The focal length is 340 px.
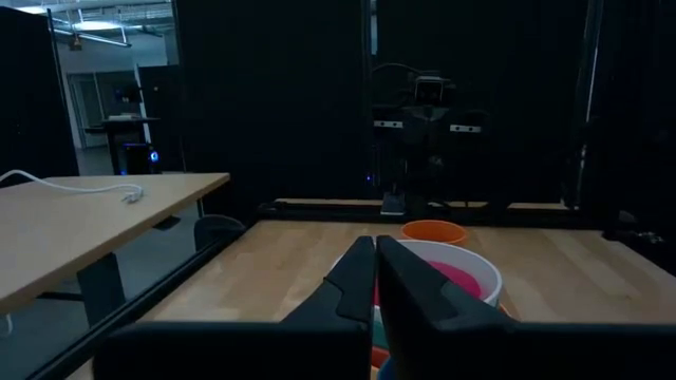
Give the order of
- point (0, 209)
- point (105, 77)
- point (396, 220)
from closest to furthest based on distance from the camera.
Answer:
point (396, 220), point (0, 209), point (105, 77)

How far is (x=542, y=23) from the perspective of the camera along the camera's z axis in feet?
2.737

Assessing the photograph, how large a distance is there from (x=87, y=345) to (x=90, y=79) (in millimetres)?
4372

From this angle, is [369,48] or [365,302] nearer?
[365,302]

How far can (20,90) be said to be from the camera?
56.42 inches

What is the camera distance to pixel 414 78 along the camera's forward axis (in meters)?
0.635

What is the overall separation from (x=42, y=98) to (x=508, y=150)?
1.920 m

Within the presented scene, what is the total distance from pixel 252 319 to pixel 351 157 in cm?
70.7

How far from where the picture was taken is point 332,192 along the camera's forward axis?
112.8 cm

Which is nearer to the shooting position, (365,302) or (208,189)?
(365,302)

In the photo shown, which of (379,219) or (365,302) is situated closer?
(365,302)

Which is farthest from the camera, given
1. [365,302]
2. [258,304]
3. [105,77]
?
[105,77]

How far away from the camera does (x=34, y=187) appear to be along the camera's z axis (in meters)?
1.240

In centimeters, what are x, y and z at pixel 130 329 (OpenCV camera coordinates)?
(-2.2, 1.4, 3.5)

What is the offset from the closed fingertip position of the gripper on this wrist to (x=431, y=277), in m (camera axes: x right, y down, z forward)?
(0.010, 0.000, -0.034)

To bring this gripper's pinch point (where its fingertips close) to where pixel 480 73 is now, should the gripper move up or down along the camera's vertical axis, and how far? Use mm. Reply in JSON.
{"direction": "up", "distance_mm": 334}

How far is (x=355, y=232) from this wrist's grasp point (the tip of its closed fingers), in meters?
0.614

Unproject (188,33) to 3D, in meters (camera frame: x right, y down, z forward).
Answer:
(-0.506, -0.532, 1.129)

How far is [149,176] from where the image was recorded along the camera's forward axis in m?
1.397

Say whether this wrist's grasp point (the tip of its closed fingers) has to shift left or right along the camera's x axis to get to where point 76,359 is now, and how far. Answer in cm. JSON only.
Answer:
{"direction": "left", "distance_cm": 29.4}

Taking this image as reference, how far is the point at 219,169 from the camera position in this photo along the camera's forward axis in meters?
1.268

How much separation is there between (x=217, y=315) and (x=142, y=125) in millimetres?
3626

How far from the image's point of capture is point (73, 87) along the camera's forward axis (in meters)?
3.635

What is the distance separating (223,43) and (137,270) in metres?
1.677

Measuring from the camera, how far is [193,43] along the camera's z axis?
3.713 feet

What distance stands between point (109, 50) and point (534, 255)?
178.89 inches

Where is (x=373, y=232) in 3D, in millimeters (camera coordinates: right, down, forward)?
(68, 83, 716)
